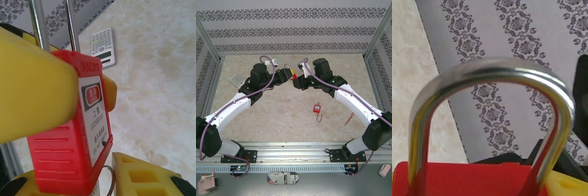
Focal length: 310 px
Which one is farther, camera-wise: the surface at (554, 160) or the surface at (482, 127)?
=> the surface at (482, 127)
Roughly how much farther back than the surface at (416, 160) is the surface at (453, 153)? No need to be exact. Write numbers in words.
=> sixty-one centimetres
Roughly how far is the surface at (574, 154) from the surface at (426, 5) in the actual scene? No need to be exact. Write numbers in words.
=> fifty-two centimetres
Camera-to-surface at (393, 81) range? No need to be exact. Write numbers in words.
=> fifty-six centimetres
